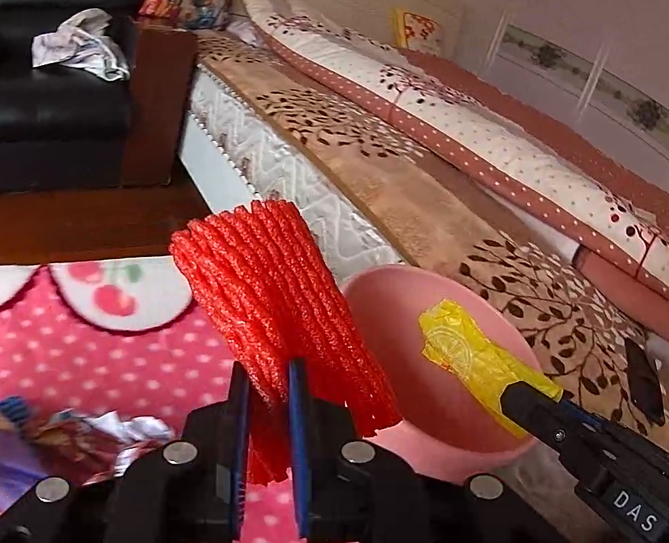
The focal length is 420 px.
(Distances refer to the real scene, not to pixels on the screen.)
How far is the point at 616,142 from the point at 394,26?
1.521m

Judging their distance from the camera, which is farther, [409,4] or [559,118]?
[559,118]

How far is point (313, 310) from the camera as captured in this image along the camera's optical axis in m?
0.137

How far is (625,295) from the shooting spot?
55.9 cm

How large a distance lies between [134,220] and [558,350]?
44.25 inches

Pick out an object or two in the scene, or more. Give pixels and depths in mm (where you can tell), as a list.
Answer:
- red foam mesh fruit sleeve [277, 320]
- pink polka-dot blanket [104, 354]: 252 mm

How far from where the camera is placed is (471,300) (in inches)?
16.93

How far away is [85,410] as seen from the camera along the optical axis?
8.52 inches

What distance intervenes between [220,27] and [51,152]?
0.866 meters

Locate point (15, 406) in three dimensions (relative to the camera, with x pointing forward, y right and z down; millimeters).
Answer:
(186, -187, 84)

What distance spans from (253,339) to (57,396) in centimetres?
18.7

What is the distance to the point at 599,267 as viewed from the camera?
59.2cm

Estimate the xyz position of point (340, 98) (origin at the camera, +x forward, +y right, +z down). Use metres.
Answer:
(0.993, 0.025, -0.434)

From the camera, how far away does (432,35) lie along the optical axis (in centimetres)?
203.2

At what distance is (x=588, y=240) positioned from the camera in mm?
592

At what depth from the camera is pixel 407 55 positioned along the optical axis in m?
1.758

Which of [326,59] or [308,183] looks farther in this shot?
[326,59]

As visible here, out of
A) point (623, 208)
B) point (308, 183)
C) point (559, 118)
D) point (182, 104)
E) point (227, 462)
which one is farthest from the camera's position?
point (559, 118)
